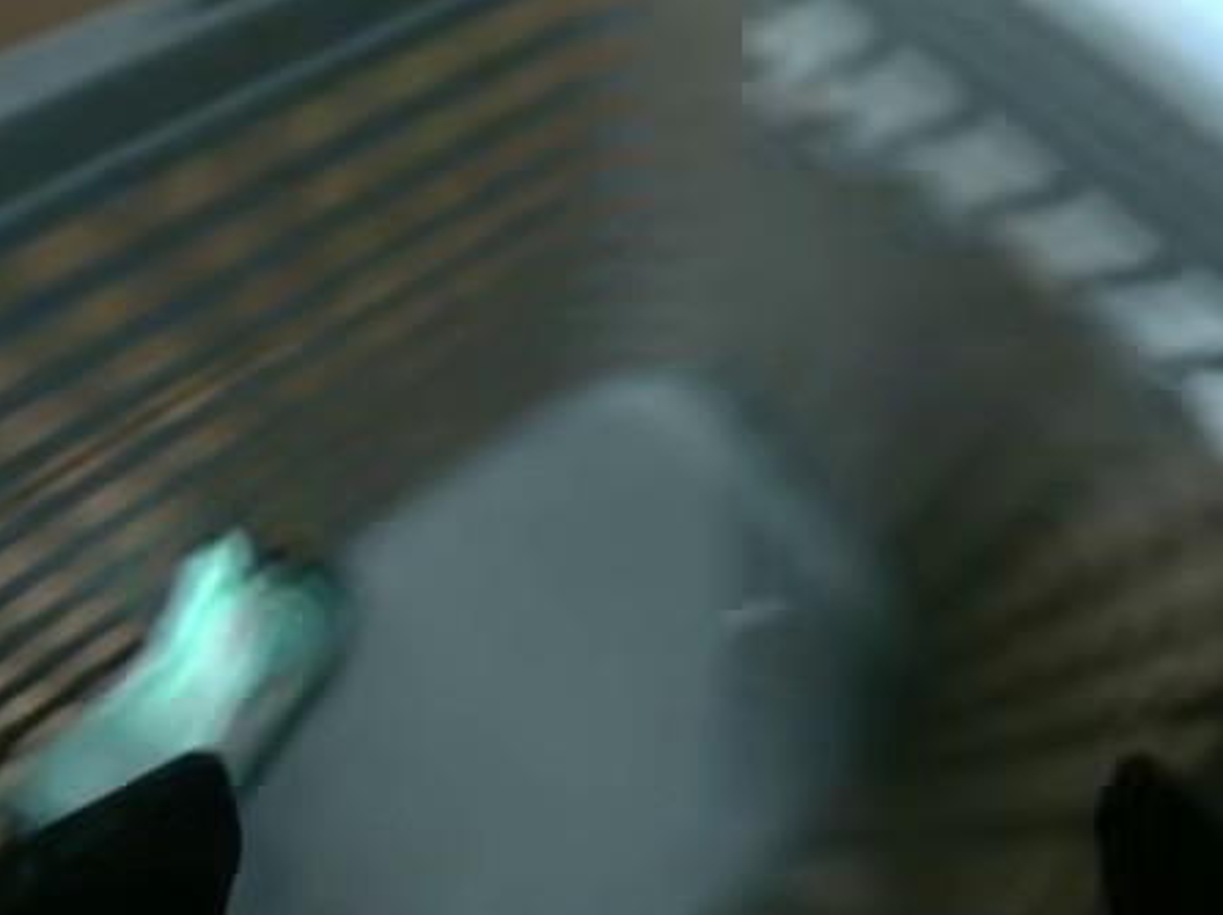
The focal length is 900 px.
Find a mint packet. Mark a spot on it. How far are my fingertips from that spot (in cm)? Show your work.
Where the fingertips would meet: at (652, 807), depth ~ 9.5 cm
Mint packet: at (188, 669), depth ~ 35.1 cm
Forward = object depth - fingertip depth = 35.1 - 9.5 = 25.6 cm
Right of the fingertips ~ -18.6 cm
Down from the fingertips ~ 3.6 cm
Distance = sqrt(forward**2 + right**2 + down**2) = sqrt(25.6**2 + (-18.6)**2 + 3.6**2) = 31.8 cm
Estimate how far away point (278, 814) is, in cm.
37.1
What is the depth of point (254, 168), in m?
0.261
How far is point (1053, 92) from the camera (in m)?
0.236
